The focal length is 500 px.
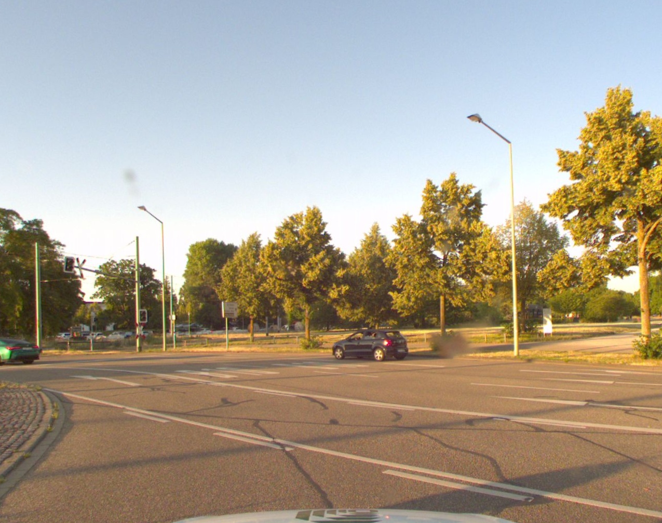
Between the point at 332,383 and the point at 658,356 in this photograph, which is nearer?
the point at 332,383

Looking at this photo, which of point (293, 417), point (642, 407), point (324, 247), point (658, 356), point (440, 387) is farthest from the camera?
point (324, 247)

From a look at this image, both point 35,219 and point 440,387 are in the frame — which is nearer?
point 440,387

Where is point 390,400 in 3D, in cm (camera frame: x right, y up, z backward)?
(120, -280, -1001)

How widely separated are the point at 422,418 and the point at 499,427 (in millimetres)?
1269

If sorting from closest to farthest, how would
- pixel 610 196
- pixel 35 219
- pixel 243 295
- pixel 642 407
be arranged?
pixel 642 407, pixel 610 196, pixel 243 295, pixel 35 219

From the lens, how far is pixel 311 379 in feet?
47.2

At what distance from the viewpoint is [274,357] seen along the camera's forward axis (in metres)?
26.2

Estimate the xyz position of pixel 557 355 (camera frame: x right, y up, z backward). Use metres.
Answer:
(9.81, -4.05, -21.53)

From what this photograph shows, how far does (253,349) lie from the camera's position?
118 ft

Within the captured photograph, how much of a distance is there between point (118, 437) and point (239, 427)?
1704mm

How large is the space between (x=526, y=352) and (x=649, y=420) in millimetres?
17044

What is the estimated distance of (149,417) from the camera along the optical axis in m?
8.42

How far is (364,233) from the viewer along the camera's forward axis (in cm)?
4109

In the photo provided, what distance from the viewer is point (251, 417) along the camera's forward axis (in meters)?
8.19

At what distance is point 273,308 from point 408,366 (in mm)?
28635

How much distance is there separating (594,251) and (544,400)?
13444 mm

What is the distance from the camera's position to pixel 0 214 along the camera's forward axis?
4778 cm

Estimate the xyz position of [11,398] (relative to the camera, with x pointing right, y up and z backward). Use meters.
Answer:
(-6.95, -2.95, -10.67)

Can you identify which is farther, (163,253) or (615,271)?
(163,253)

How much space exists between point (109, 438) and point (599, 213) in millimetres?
19027

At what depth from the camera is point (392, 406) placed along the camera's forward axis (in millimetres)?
9141

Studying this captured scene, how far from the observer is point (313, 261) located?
32.5 m
